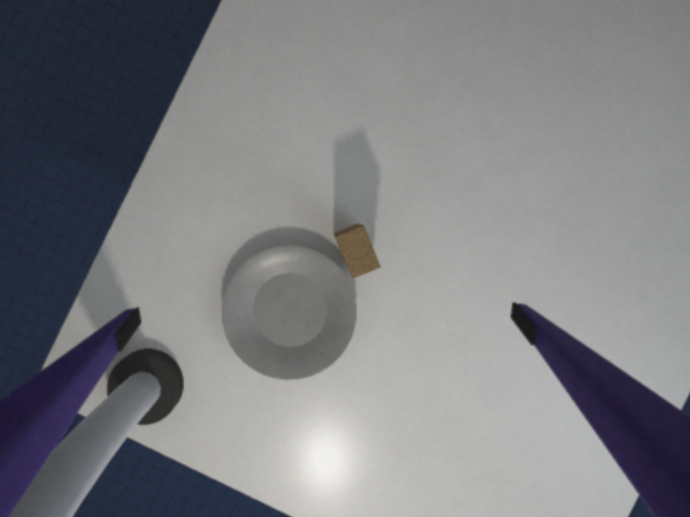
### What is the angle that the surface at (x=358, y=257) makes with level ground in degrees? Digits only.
0

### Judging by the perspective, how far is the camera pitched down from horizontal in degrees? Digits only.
84

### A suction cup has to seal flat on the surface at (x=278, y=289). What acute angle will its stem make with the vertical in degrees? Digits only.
0

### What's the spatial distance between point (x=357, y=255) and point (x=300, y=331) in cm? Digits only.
15.1

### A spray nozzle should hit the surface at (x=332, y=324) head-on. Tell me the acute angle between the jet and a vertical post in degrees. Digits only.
25

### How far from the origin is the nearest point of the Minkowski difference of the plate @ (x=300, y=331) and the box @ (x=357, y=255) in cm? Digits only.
0.6

